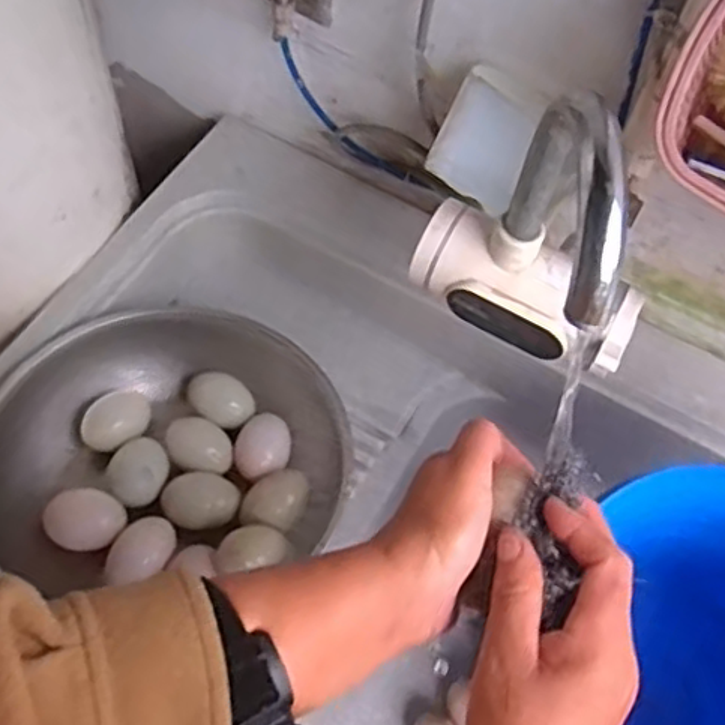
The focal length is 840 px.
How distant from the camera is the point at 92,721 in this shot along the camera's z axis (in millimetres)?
325

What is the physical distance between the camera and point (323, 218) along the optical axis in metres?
0.81

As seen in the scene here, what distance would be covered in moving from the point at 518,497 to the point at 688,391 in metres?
0.33

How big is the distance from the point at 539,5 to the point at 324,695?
1.479ft

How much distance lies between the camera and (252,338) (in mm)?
736

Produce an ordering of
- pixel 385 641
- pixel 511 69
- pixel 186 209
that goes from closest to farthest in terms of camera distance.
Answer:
pixel 385 641 < pixel 511 69 < pixel 186 209

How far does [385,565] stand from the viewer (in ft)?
1.27

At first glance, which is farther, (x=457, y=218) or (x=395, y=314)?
(x=395, y=314)

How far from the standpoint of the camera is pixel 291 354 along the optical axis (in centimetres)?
72.4

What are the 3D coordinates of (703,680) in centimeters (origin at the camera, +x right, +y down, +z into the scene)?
(28.7, 26.8, 71.0)

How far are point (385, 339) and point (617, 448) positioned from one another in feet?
0.80

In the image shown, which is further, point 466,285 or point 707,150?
point 466,285

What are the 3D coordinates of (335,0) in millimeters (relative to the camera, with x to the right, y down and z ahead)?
(-21, -284, 646)

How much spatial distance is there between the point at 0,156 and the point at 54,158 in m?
0.05

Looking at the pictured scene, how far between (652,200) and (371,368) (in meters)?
0.31

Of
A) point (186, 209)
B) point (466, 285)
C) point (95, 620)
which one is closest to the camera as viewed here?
point (95, 620)

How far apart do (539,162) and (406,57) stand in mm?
227

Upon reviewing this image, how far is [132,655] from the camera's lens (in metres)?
0.34

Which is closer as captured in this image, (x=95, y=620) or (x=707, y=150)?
(x=95, y=620)

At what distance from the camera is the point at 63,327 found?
705 mm

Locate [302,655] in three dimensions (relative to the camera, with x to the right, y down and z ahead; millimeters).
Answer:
(-25, 125, 370)

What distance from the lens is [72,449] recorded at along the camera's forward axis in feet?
2.31

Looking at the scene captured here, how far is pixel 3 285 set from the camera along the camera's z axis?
685 mm
